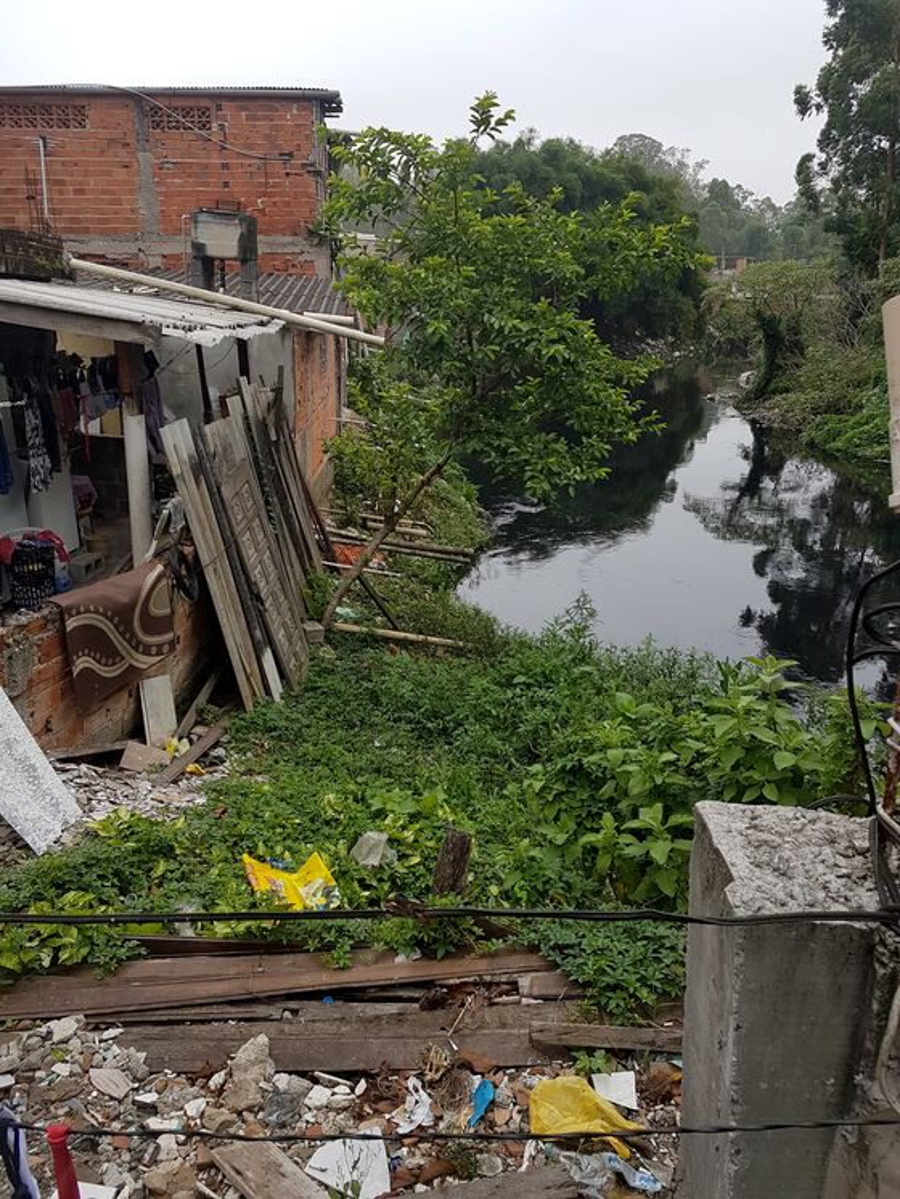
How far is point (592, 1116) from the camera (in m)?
3.24
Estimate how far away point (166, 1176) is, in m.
3.02
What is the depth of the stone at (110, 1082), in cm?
337.5
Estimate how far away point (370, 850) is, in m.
4.58
